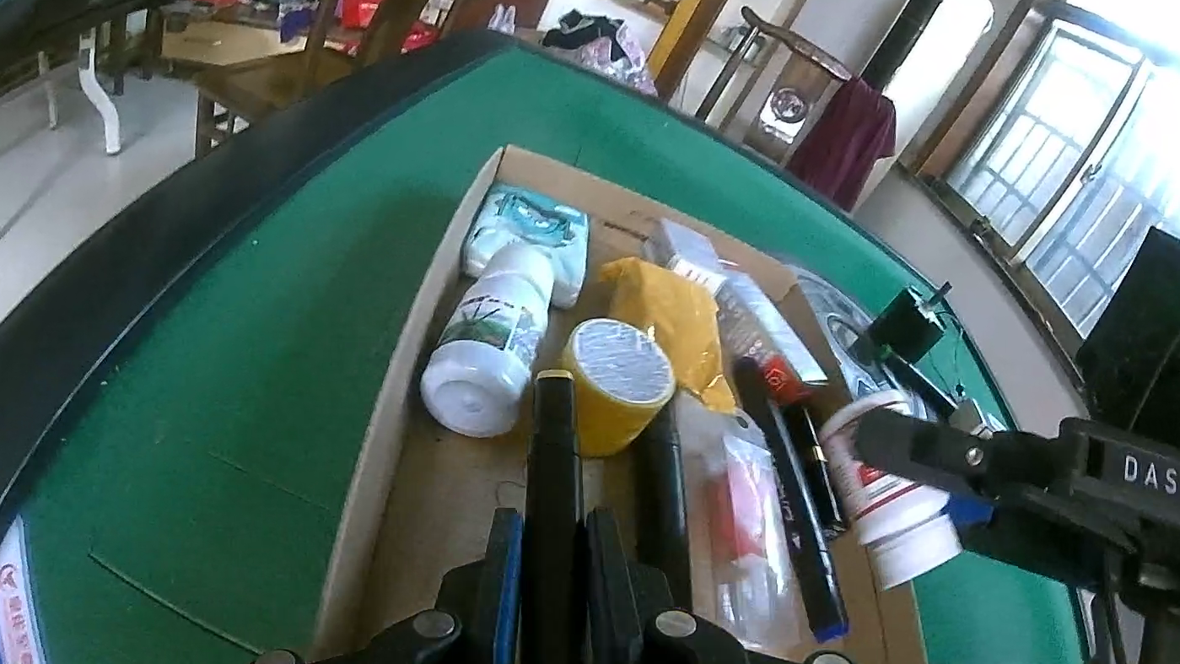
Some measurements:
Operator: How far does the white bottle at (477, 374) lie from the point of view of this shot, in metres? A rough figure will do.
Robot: About 0.14 metres.
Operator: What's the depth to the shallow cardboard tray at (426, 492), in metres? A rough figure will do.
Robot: About 0.15 metres.
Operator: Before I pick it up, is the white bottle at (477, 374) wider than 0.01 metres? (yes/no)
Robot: Yes.
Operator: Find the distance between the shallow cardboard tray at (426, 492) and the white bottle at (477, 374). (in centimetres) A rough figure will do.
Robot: About 4 centimetres.
